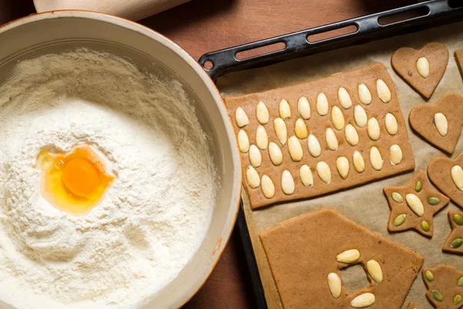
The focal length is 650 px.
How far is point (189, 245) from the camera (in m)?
0.61
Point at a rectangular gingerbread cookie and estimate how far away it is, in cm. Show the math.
Position in the image: (320, 136)
Edge pixels: (241, 153), (403, 119)
Size in the image = √((403 - 241)² + (153 - 119)²) = 166 px
True size ≈ 16.7 cm
Distance from the camera = focal length · true size / size in the image = 650 · 16.7 / 166 = 65.4 cm
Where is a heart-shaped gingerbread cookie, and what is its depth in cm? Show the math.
Position in the image: (421, 66)
Edge pixels: (392, 66), (446, 66)
Size in the image = 446 - 392 = 54 px
True size ≈ 5.5 cm
Distance from the camera = focal length · true size / size in the image = 650 · 5.5 / 54 = 66.2 cm
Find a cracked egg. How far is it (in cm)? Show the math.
Position in the image: (74, 179)
Edge pixels: (35, 167), (108, 189)
Size in the image = √((108 - 35)² + (189 - 167)²) = 76 px
True size ≈ 7.0 cm
Distance from the camera = focal length · true size / size in the image = 650 · 7.0 / 76 = 59.9 cm
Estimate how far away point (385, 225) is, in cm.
65.9
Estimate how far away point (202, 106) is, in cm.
59.6
